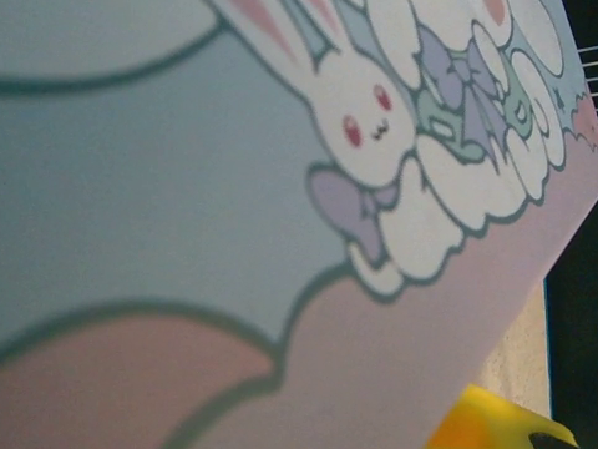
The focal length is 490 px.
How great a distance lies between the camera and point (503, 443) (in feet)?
0.194

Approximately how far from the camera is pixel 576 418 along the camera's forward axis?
575 mm

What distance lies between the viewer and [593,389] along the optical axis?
0.562 m

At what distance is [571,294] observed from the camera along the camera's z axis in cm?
57.2

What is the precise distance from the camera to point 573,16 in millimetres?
551

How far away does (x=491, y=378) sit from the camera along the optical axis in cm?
36.6
